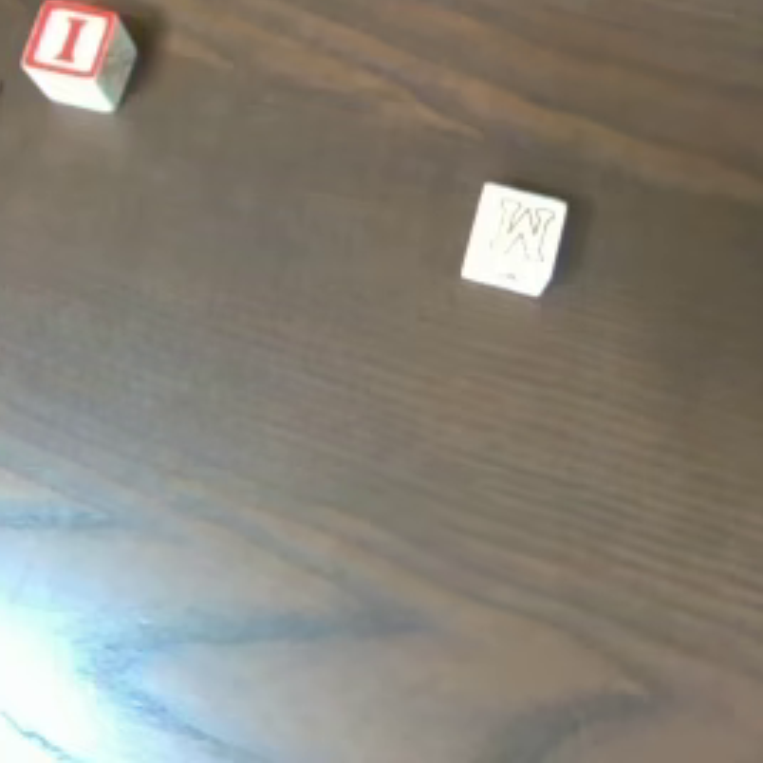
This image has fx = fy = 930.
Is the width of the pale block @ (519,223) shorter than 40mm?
yep
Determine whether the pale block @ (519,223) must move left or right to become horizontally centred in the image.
left
